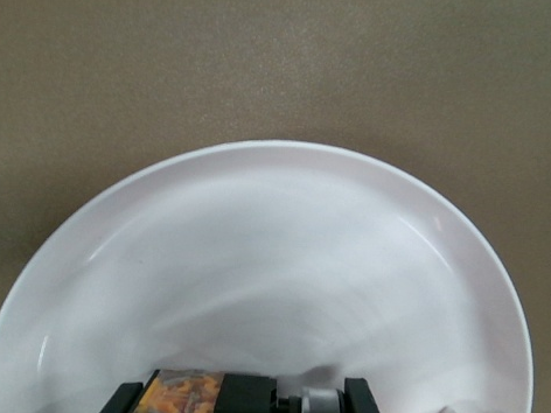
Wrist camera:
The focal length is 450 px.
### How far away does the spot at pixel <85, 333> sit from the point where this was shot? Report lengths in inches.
5.8 inches

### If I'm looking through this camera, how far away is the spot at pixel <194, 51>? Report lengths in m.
0.147 meters

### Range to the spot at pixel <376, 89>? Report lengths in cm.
15.7 centimeters

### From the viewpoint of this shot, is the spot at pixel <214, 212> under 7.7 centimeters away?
no

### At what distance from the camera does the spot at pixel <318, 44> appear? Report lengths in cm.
15.2 centimeters

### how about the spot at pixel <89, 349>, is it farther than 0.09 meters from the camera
yes

